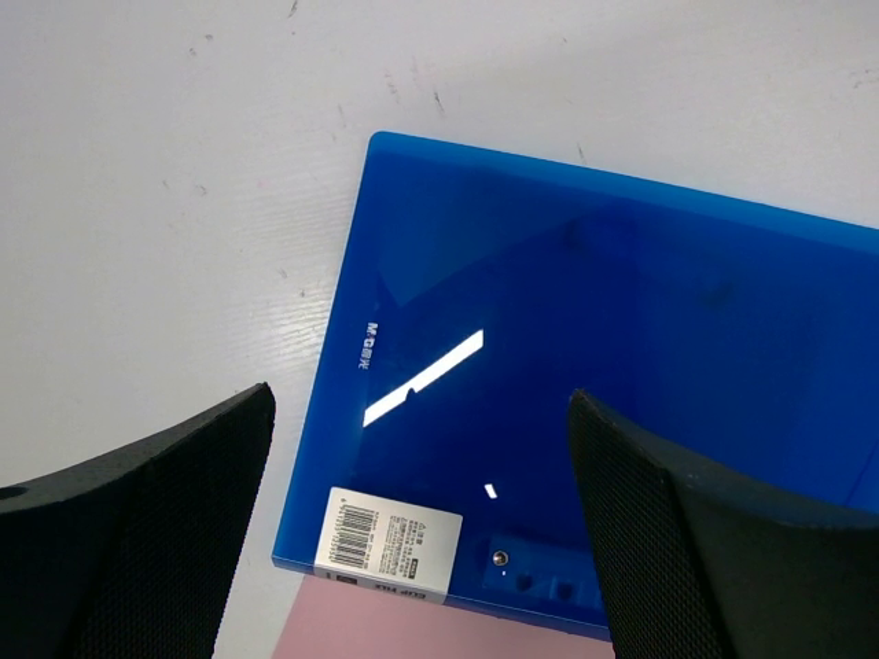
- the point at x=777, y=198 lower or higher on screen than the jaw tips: higher
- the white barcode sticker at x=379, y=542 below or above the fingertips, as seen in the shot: below
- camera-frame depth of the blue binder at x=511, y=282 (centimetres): 29.1
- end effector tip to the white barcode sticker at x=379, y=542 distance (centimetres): 15.8
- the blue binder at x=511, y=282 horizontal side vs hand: right
